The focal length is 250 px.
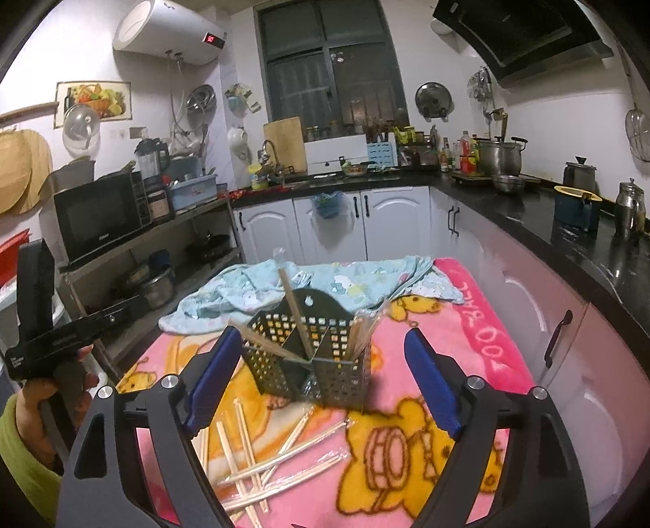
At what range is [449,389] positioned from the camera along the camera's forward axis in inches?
2.82

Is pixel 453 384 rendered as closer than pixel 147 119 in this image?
Yes

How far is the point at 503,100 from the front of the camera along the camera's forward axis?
0.950 metres

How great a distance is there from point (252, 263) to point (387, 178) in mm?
1078

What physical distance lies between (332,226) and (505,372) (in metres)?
1.315

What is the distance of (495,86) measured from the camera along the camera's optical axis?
968 millimetres

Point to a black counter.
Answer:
[569,244]

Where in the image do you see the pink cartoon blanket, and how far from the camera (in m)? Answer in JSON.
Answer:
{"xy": [479, 325], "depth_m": 0.408}

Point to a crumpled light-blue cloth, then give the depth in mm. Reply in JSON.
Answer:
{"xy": [325, 280], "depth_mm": 621}

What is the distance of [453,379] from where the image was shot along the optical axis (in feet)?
0.249

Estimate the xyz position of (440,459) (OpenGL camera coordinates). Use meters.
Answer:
(0.145, -0.238, -0.213)

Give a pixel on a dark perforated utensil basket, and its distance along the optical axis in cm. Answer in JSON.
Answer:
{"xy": [314, 362], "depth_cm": 28.8}

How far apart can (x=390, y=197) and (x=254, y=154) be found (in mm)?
1264

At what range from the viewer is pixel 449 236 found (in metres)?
1.057

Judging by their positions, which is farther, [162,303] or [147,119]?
[147,119]

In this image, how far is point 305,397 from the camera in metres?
0.338

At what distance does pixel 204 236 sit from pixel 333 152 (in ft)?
3.894

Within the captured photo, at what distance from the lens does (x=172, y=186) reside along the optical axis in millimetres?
1100

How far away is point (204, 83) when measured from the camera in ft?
4.721

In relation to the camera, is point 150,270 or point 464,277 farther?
point 150,270

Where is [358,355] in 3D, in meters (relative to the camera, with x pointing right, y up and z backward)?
(0.041, -0.103, -0.273)
